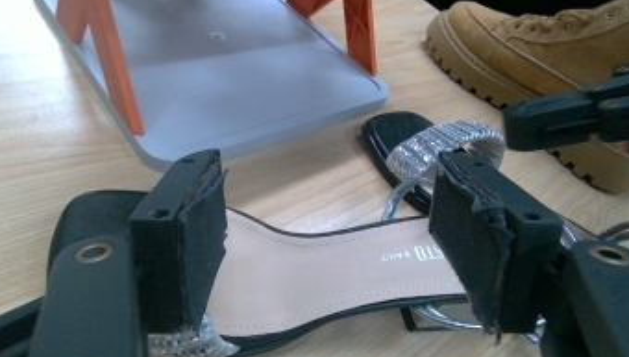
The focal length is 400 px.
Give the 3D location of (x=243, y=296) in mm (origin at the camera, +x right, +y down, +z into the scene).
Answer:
(-37, 61, 205)

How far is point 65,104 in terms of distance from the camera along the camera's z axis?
0.881 ft

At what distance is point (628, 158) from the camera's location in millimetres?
377

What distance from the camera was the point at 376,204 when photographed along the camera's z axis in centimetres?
29.6

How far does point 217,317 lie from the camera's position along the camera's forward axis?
193 mm

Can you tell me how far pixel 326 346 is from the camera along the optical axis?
211 mm

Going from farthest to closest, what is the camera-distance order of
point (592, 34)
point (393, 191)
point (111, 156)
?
point (592, 34), point (393, 191), point (111, 156)

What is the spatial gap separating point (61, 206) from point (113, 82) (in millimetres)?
84

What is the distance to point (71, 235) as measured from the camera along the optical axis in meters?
0.194

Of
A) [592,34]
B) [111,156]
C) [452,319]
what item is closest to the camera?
[452,319]

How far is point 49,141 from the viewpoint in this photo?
245 millimetres

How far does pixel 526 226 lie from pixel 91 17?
0.868ft

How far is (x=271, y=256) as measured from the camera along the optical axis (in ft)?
0.752

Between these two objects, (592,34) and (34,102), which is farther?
(592,34)

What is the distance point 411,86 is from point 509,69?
0.101 meters

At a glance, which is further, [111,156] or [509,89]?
[509,89]

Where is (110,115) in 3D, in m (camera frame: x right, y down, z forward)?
(-0.142, -0.044, 0.275)

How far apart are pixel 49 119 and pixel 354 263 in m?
0.216

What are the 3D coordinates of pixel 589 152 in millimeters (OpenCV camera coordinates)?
(265, -25, 394)

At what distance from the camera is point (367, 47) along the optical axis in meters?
0.392

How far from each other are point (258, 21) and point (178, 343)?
1.096 ft

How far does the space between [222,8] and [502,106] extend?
320 millimetres

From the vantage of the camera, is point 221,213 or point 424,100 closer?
point 221,213
